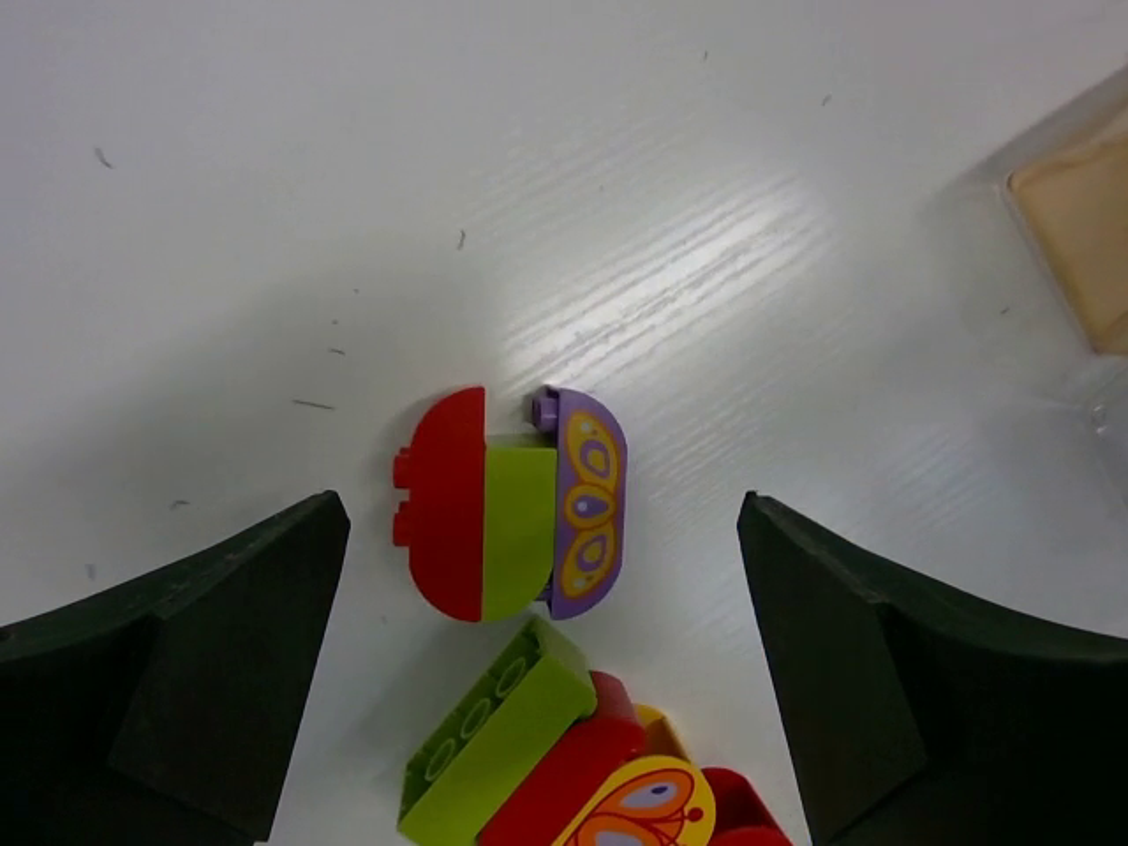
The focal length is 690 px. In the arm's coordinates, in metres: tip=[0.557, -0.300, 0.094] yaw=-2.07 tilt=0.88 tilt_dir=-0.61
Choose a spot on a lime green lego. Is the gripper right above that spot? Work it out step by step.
Lime green lego: pixel (534, 691)
Going straight down, the gripper lands at: (528, 493)
Error right in the image ≈ 0.002 m
Error up in the image ≈ -0.055 m
Image right, in the arm's axes = (cos(yaw), sin(yaw)) = (cos(-2.07), sin(-2.07)) = (-0.479, -0.878)
Image up, in the arm's axes = (-sin(yaw), cos(yaw)) = (0.878, -0.479)
Move = error right × image right + error up × image up = 0.002 × (-0.479, -0.878) + (-0.055) × (0.878, -0.479) = (-0.049, 0.025) m
Goal = tip + move = (0.557, -0.300) + (-0.049, 0.025) = (0.508, -0.275) m
Length of the move = √((-0.049)² + 0.025²) = 0.055 m
Lined up (within 0.02 m)? 0.055 ≥ 0.02, so no
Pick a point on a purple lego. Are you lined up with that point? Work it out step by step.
Purple lego: pixel (586, 430)
Going straight down, the gripper lands at: (528, 493)
Error right in the image ≈ 0.015 m
Error up in the image ≈ 0.016 m
Image right, in the arm's axes = (cos(yaw), sin(yaw)) = (cos(-2.07), sin(-2.07)) = (-0.479, -0.878)
Image up, in the arm's axes = (-sin(yaw), cos(yaw)) = (0.878, -0.479)
Move = error right × image right + error up × image up = 0.015 × (-0.479, -0.878) + 0.016 × (0.878, -0.479) = (0.007, -0.021) m
Goal = tip + move = (0.557, -0.300) + (0.007, -0.021) = (0.564, -0.321) m
Length of the move = √(0.007² + (-0.021)²) = 0.022 m
Lined up (within 0.02 m)? 0.022 ≥ 0.02, so no
